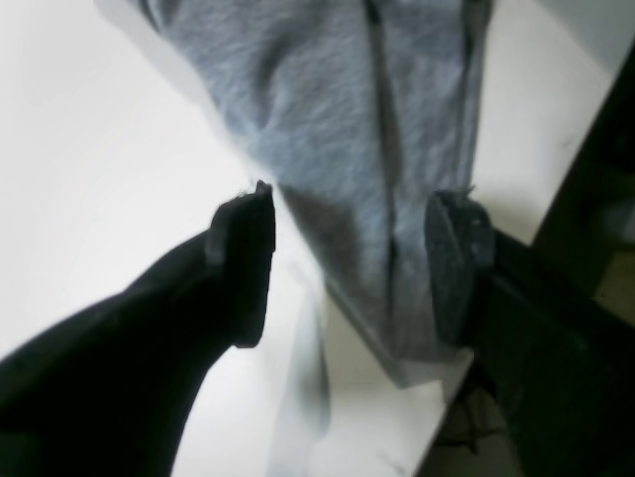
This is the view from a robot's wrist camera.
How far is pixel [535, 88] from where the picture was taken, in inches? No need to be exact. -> Roughly 6 in
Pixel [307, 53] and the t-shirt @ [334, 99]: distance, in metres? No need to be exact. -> Roughly 0.02 m
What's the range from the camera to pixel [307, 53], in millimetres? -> Roughly 153 mm
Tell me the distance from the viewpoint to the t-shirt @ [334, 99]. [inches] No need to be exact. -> Roughly 6 in
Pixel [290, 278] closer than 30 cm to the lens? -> Yes
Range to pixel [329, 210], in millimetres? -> Roughly 154 mm
